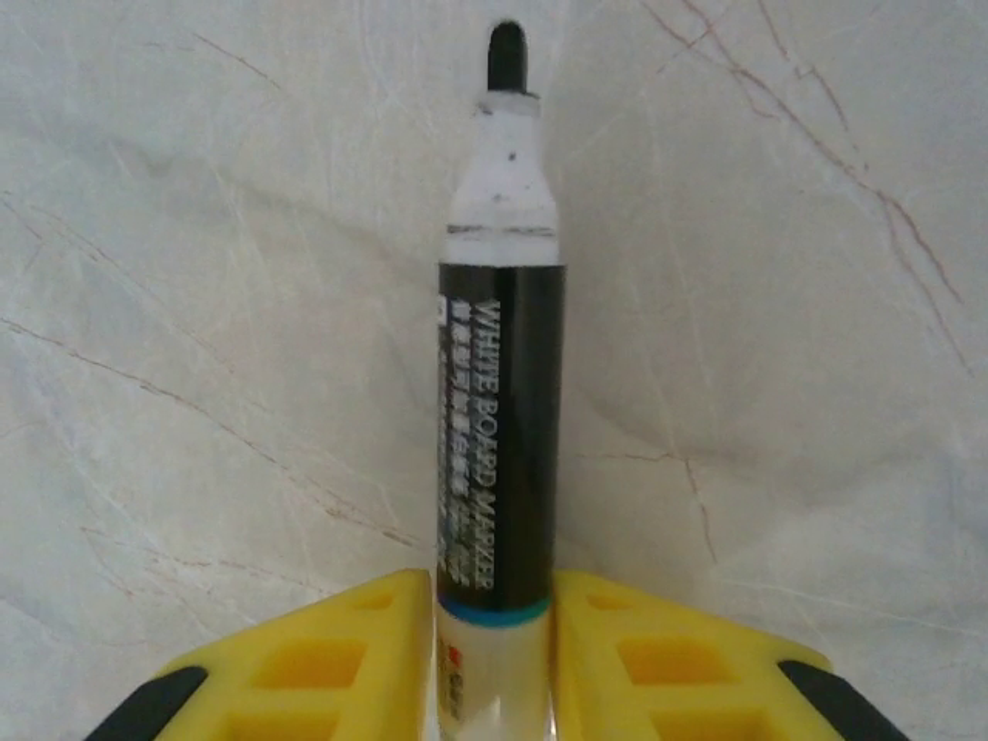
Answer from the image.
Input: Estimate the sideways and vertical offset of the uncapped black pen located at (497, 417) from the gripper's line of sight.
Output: Right 0.0 inches, up 1.5 inches
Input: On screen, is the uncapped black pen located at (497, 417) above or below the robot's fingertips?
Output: Above
